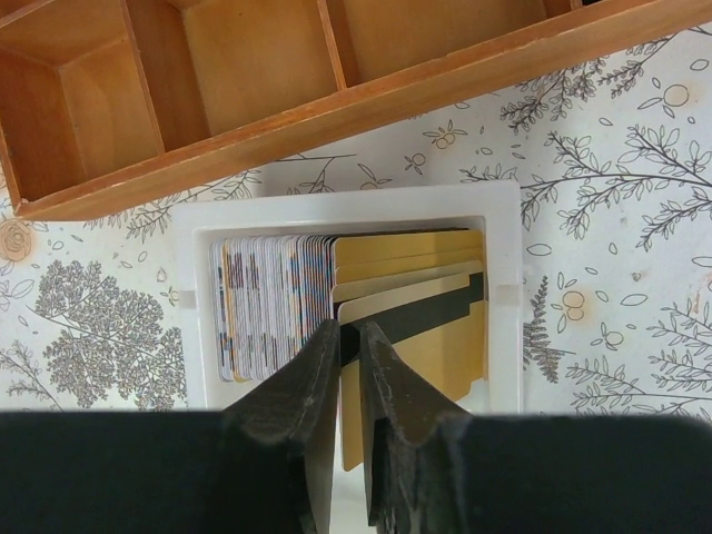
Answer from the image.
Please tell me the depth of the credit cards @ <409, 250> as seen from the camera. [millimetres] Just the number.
161

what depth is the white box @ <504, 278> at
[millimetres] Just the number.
147

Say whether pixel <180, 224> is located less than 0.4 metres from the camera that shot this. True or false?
true

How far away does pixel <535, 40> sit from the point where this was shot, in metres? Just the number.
0.165

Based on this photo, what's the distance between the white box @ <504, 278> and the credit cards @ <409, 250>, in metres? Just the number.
0.032

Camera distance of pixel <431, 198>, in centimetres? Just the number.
15.1

